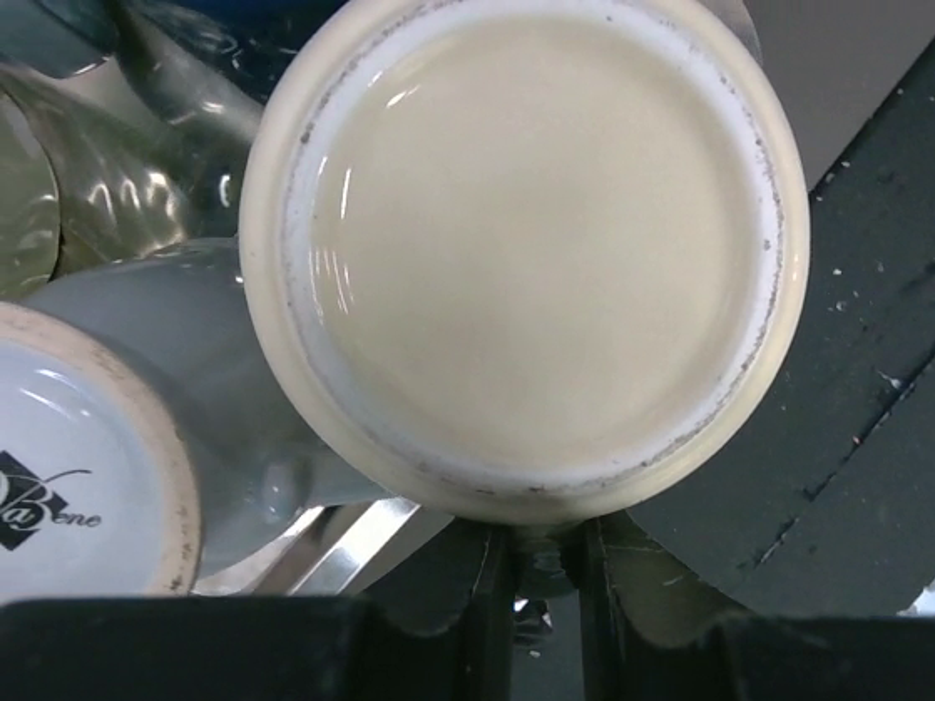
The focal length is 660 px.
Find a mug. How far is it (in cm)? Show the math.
Position in the image: (526, 226)
Edges: (241, 262), (807, 262)
Size in the image = 807 - 241 = 566 px
Actual size ≈ 8.0 cm
Distance from the camera = focal length × actual size / size in the image = 660 × 8.0 / 566 = 9.3 cm
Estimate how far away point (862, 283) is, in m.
0.20
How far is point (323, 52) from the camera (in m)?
0.09
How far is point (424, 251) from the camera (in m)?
0.09
